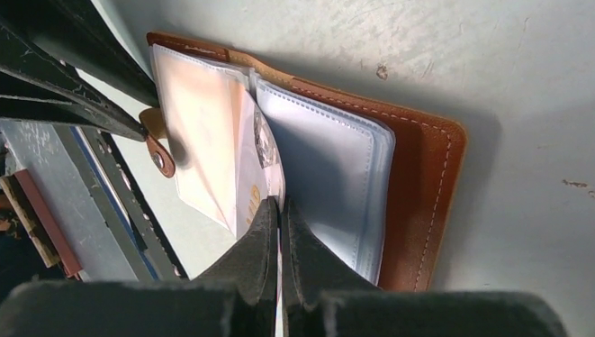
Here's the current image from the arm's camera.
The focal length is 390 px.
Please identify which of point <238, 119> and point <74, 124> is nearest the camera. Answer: point <238, 119>
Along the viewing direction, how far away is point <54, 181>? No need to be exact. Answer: 52 cm
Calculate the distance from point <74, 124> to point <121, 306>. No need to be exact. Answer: 20 cm
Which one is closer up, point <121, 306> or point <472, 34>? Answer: point <121, 306>
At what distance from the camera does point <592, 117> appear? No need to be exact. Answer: 9 cm
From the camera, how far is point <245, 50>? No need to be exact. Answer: 15 cm
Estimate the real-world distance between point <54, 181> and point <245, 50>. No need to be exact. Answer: 48 cm
